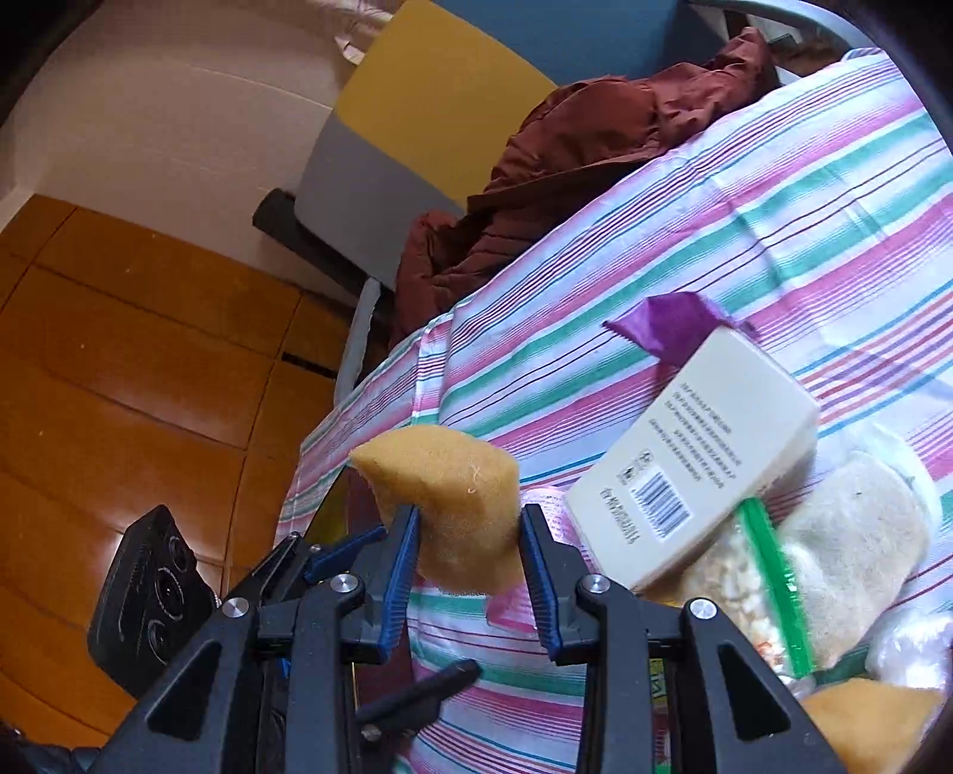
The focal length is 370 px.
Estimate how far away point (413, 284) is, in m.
0.54
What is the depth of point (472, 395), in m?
0.32
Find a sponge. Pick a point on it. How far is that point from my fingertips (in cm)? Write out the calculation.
Where the fingertips would meet: pixel (471, 516), depth ≈ 12.9 cm
Sponge: pixel (464, 482), depth ≈ 10.6 cm
Forward = object depth - fingertip depth = 10.6 - 12.9 = -2.3 cm
Right of the fingertips ≈ -0.2 cm
Down from the fingertips ≈ -1.7 cm
Distance = √(forward² + right² + down²) = √((-2.3)² + (-0.2)² + (-1.7)²) = 2.9 cm
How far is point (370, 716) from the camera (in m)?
0.10
